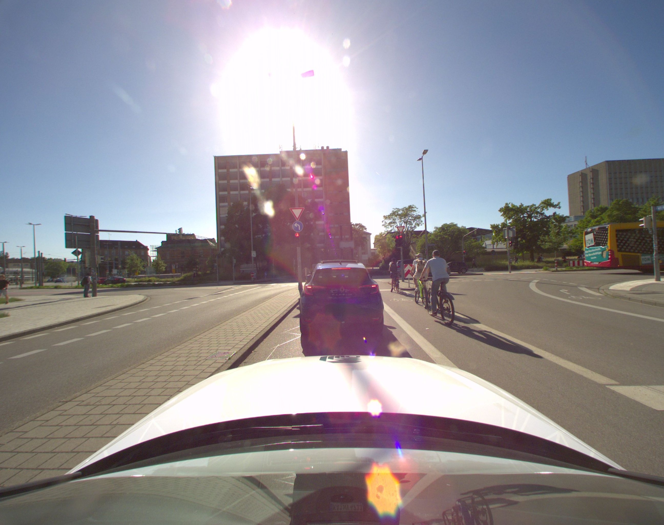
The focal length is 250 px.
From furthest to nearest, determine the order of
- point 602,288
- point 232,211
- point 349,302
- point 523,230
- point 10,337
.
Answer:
point 232,211 → point 523,230 → point 602,288 → point 10,337 → point 349,302

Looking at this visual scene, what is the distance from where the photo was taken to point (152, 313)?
9.12m

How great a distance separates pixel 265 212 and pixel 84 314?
42.9 m

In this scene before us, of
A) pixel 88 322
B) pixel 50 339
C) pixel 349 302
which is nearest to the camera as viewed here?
pixel 349 302

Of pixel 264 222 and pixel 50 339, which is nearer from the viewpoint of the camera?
pixel 50 339

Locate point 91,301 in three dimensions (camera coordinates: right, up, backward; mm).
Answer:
(-15183, -2438, -15369)

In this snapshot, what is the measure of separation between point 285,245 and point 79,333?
154 feet

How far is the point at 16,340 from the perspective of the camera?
6.19 m

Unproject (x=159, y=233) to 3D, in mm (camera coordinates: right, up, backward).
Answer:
(-17434, 2667, -24529)

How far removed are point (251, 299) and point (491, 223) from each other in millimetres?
50565

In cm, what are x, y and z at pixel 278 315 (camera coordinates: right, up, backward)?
(-159, -147, -685)

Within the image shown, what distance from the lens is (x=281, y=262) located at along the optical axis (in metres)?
51.9

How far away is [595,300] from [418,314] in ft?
22.7

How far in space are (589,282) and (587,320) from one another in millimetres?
9756

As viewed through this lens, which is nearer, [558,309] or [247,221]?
[558,309]

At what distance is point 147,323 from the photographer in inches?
284

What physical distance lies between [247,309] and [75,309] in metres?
10.0

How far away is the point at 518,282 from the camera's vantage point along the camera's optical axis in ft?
46.7

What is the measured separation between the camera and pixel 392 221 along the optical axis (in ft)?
226

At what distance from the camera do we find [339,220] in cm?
7991

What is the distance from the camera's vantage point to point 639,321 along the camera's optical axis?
5.85m

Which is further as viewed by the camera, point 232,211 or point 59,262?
point 59,262

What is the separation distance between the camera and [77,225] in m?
18.7
